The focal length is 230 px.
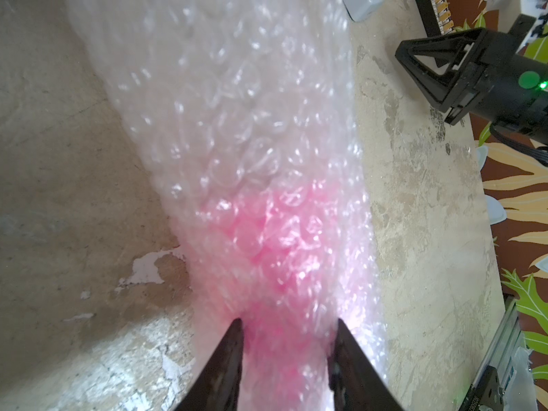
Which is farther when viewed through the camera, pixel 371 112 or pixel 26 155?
pixel 371 112

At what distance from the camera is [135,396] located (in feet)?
0.41

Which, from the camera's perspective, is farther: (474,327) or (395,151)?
(474,327)

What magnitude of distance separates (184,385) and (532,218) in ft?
2.16

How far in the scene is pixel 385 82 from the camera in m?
0.28

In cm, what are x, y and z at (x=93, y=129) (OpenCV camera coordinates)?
(-9.2, -3.7, 12.4)

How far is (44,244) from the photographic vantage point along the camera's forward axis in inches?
4.38

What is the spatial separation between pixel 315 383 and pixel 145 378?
0.09 meters

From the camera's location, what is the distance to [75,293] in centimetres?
11.5

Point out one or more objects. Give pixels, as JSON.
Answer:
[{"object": "wrap", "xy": [229, 106]}, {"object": "goblet", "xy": [273, 234]}]

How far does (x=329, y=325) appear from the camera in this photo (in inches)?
3.61

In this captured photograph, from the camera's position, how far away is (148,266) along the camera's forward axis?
13.1cm

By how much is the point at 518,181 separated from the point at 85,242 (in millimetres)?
682

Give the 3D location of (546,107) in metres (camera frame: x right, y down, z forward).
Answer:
(0.253, -0.086, 0.198)

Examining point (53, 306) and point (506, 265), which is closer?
point (53, 306)

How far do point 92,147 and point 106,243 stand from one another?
4.6cm

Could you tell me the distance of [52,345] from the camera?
0.361 feet

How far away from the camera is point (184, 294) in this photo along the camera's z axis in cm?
13.9
